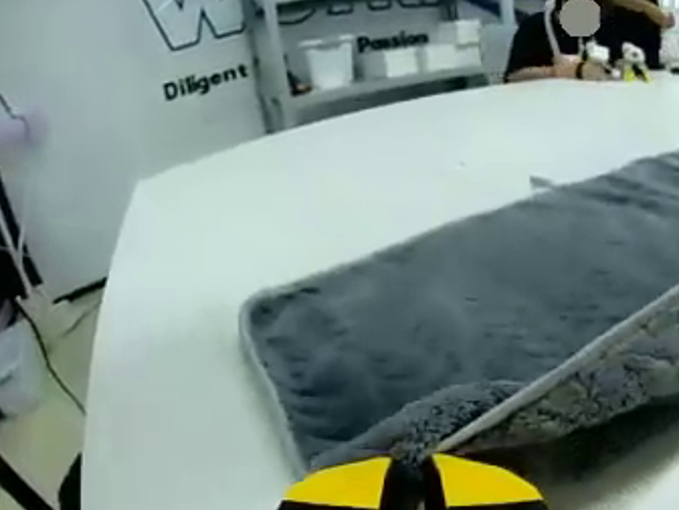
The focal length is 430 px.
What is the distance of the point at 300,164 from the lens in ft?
2.342

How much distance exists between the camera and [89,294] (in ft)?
7.758

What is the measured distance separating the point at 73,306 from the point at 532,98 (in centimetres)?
259.2

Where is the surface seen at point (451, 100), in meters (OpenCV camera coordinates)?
(0.280, -0.405, 1.035)

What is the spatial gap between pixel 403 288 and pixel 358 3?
2.831m

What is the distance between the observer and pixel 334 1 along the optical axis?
8.155 feet

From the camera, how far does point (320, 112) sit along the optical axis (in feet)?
8.741

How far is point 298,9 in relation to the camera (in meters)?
2.425

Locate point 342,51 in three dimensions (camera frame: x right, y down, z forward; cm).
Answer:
(-1.5, -113.2, 221.2)

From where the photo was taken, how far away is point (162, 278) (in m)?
0.437

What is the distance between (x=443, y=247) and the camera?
1.115 feet

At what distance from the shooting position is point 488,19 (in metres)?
2.834

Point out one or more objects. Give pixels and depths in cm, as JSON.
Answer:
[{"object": "white table", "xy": [178, 393], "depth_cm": 27.0}]

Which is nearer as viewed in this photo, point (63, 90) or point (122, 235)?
point (122, 235)

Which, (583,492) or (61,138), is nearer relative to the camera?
(583,492)

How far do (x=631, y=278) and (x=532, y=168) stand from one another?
0.277 m

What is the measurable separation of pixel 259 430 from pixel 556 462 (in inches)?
6.33

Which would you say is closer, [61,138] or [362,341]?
[362,341]
